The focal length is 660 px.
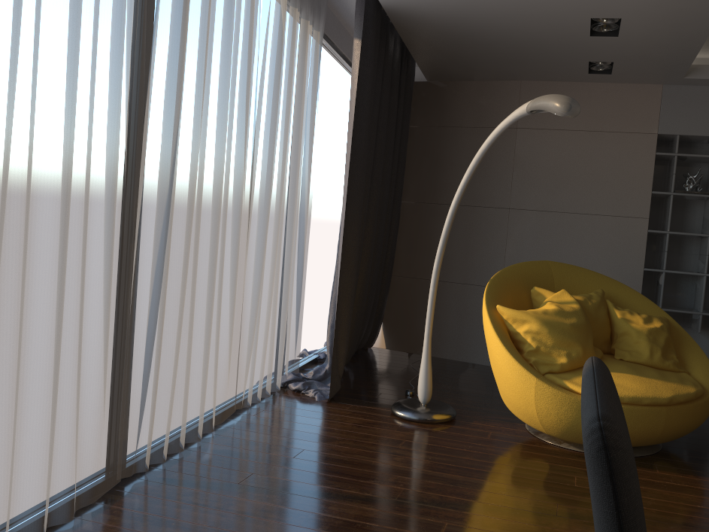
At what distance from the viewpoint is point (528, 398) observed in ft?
11.0

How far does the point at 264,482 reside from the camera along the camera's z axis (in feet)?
9.40

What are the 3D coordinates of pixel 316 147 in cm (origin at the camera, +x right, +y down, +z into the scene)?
(-28, -89, 501)

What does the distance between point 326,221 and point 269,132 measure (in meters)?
1.69

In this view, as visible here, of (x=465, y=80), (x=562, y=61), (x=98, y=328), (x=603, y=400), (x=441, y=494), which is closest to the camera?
(x=603, y=400)

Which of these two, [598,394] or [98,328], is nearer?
[598,394]

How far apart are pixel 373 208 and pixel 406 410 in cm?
170

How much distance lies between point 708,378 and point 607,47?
2310 millimetres

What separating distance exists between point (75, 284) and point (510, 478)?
204 cm

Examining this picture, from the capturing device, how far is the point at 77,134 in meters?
2.30

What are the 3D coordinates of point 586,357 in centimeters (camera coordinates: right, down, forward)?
(129, 51, 359)

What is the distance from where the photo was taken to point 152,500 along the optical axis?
8.64 feet

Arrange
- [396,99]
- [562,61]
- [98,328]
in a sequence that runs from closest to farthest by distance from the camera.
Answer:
1. [98,328]
2. [562,61]
3. [396,99]

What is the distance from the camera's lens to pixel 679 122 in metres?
5.17

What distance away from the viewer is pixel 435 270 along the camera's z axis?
3986mm

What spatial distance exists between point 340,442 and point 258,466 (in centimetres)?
54

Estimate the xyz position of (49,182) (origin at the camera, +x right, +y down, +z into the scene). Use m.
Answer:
(-0.95, -0.26, 2.17)

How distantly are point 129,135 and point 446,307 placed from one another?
12.6ft

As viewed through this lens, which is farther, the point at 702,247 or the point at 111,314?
the point at 702,247

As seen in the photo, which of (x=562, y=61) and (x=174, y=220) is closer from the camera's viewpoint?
(x=174, y=220)

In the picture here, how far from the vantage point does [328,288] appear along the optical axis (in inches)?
223

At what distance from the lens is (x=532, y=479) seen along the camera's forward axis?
10.0 feet

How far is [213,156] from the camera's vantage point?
3222mm
